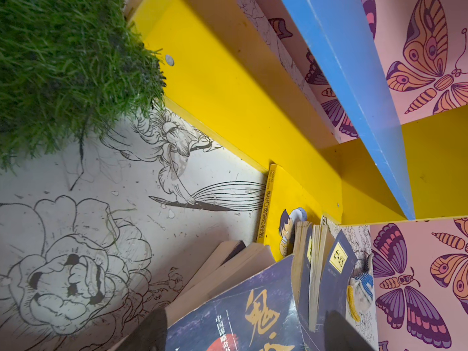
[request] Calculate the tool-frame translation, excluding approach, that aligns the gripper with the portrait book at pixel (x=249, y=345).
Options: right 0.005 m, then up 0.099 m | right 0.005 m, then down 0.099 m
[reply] right 0.005 m, then down 0.099 m
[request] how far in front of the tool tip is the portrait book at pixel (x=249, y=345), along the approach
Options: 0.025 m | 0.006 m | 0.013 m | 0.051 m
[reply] 0.051 m
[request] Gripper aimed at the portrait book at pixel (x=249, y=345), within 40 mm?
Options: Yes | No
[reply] No
